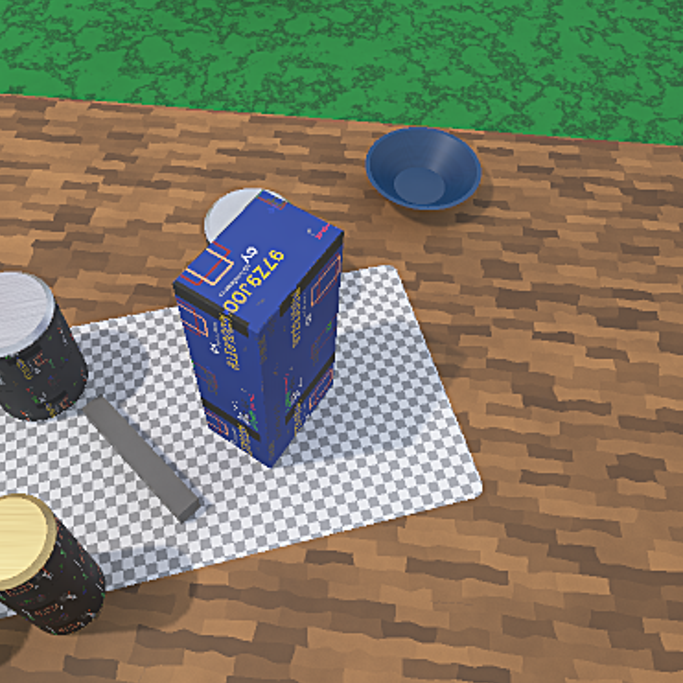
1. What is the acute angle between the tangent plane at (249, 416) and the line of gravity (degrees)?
0
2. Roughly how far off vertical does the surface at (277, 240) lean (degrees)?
90
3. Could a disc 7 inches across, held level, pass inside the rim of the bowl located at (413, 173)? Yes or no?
No.
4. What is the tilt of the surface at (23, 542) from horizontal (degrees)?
0
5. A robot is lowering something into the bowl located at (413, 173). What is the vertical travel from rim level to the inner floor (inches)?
1
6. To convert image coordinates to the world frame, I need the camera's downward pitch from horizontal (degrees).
59
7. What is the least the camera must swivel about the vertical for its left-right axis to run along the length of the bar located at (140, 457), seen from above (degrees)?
43
